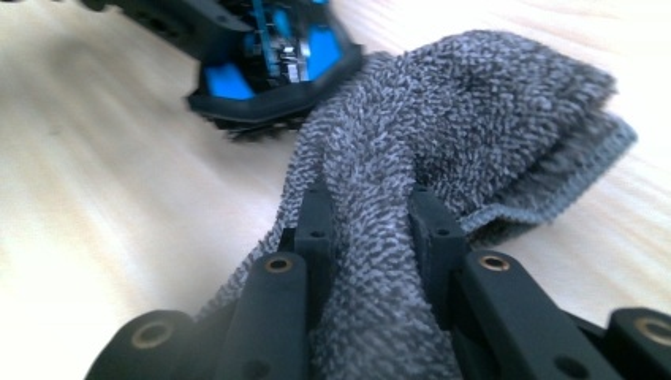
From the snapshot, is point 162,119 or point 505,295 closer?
point 505,295

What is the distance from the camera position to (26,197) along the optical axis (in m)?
0.155

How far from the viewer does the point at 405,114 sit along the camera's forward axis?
0.315ft

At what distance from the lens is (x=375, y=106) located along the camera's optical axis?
0.097m

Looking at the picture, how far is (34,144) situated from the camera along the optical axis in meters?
0.168

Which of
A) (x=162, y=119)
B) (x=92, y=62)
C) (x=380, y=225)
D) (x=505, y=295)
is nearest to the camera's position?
(x=505, y=295)

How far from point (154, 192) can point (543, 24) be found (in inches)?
7.77

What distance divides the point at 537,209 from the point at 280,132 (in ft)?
0.345

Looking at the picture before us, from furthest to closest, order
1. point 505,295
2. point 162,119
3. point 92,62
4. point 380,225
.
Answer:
point 92,62 > point 162,119 > point 380,225 > point 505,295

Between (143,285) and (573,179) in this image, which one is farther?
(143,285)

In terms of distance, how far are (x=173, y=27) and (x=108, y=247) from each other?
0.090 metres

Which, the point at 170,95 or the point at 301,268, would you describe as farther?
the point at 170,95

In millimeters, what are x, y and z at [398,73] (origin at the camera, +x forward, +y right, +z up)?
(98, 18, 33)

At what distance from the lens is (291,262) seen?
0.070 m

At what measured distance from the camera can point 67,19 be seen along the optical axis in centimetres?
20.9

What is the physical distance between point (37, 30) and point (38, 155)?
0.098 metres

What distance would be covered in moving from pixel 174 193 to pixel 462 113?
11.8 cm

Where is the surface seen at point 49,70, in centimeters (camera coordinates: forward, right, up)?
(19.0, -15.9, 6.6)

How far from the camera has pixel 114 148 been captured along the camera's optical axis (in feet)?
0.529

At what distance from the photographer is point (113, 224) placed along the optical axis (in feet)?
0.472

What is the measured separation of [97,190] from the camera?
15.2cm

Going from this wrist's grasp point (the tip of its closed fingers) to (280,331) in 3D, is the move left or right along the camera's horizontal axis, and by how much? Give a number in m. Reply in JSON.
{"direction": "left", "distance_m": 0.017}

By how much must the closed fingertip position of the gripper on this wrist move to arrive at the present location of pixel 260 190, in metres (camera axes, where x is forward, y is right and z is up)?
(0.031, -0.040, 0.006)

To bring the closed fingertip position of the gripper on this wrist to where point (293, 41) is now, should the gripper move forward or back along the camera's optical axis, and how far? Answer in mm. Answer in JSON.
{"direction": "forward", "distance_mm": 25}

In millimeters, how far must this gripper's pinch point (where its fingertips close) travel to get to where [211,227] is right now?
65

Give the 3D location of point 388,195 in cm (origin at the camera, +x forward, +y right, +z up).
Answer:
(8.7, 1.4, -0.2)

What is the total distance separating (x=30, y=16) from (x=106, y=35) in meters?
0.063
